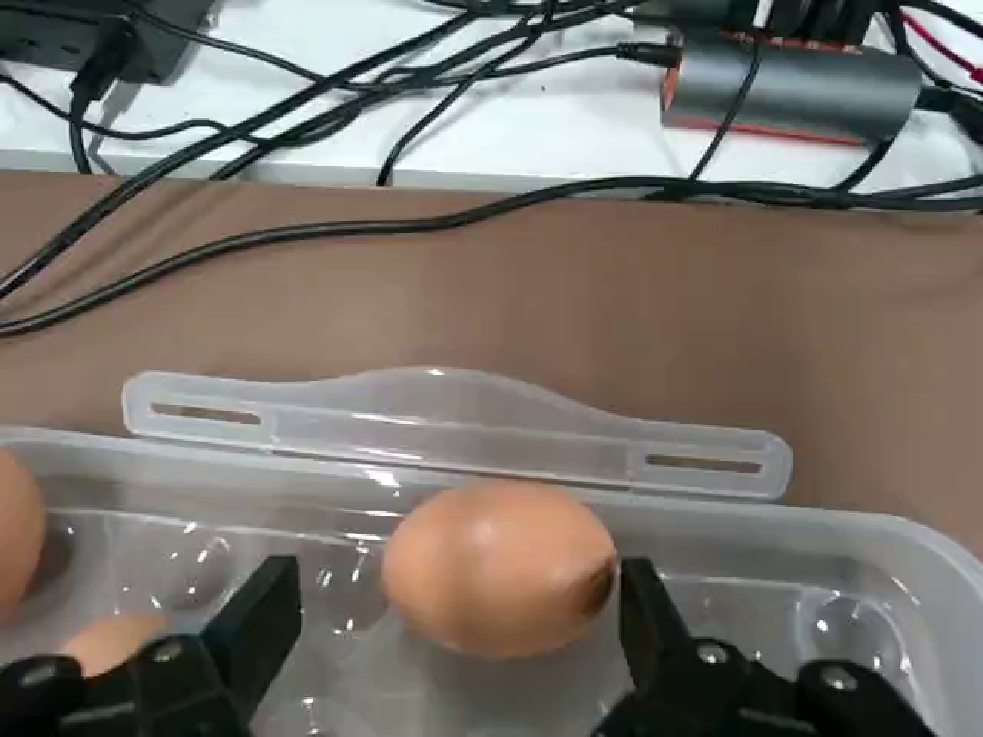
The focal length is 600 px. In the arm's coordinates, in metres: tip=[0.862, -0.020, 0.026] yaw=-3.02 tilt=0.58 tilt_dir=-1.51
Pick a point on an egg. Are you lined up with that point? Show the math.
Egg: at (498, 568)
Going straight down, the gripper lands at: (462, 570)
Error right in the picture ≈ 0.009 m
Error up in the picture ≈ -0.002 m
Picture right, in the arm's axes = (cos(yaw), sin(yaw)) = (cos(-3.02), sin(-3.02)) = (-0.993, -0.121)
Picture up, in the arm's axes = (-sin(yaw), cos(yaw)) = (0.121, -0.993)
Move = error right * picture right + error up * picture up = 0.009 * (-0.993, -0.121) + (-0.002) * (0.121, -0.993) = (-0.009, 0.001) m
New position = tip + move = (0.862, -0.020) + (-0.009, 0.001) = (0.853, -0.019) m
Length of the move = sqrt((-0.009)^2 + 0.001^2) = 0.009 m
Lined up (within 0.02 m)? 0.009 < 0.02, so yes
